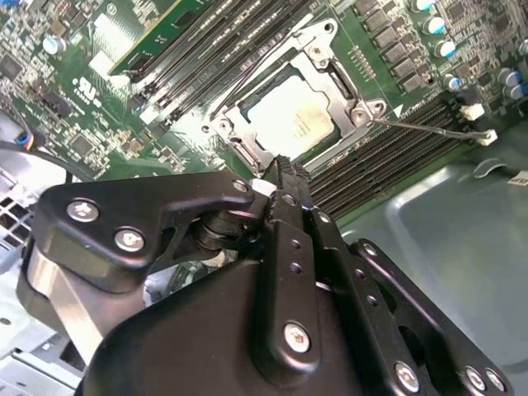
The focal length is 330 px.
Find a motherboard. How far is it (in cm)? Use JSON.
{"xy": [129, 88], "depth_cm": 19.8}
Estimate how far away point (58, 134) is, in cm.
21.7
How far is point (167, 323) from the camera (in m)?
0.06
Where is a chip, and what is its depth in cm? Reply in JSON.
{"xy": [79, 144], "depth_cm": 21.9}
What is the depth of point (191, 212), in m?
0.10
